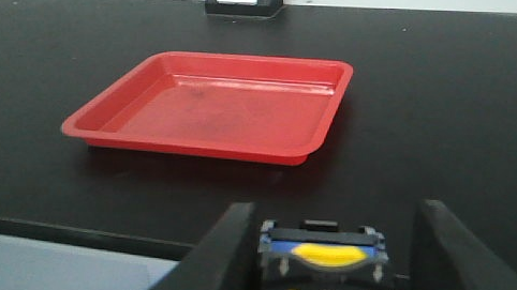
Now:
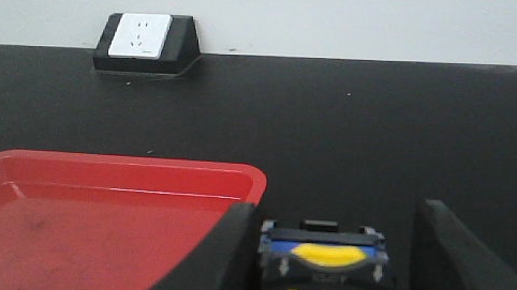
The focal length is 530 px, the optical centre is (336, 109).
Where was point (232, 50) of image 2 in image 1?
[309, 2]
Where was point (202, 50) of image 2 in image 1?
[285, 2]
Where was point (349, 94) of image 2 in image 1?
[404, 30]
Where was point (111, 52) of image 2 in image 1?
[219, 0]
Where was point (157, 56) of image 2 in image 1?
[254, 2]
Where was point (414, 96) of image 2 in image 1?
[455, 32]
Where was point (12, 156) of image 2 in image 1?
[173, 55]
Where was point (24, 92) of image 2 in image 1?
[157, 26]
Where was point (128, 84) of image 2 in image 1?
[233, 22]
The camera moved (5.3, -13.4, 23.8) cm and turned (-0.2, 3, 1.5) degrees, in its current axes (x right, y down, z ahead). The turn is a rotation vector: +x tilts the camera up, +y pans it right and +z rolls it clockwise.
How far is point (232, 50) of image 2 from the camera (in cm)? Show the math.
Same point in image 1: (309, 2)
Lens distortion: small
Without the rotation = (309, 2) rotated by (0.2, -3, -1.5) degrees = (278, 1)
Parallax in y = 1 - 50 = -49 px
Pixels from centre = 1 - 109 = -108 px
Depth = (focal length · move down - pixels from centre · move ahead) / parallax = (530 · (-13.4) - (-108) · 23.8) / (-49) = (-7102 - (-2570.4)) / (-49) = -4531.6 / (-49) = 92.5 cm
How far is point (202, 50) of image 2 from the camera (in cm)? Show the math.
Same point in image 1: (285, 2)
Lens distortion: small
Without the rotation = (285, 2) rotated by (0.2, -3, -1.5) degrees = (254, 1)
Parallax in x = 254 - 202 = 52 px
Pixels from centre = 254 - 336 = -82 px
Depth = (focal length · move right - pixels from centre · move ahead) / parallax = (530 · 5.3 - (-82) · 23.8) / 52 = (2809 - (-1951.6)) / 52 = 4760.6 / 52 = 91.6 cm
